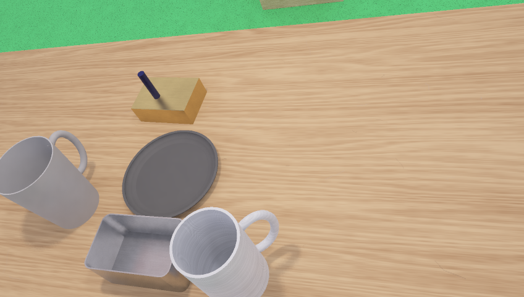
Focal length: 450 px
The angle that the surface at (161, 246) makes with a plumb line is 90°.
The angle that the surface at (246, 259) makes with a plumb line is 0°.
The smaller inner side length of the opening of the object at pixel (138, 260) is 7 centimeters.
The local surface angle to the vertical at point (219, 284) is 0°.
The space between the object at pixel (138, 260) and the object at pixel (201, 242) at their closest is 2 centimeters.
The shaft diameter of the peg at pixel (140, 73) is 1 centimeter.
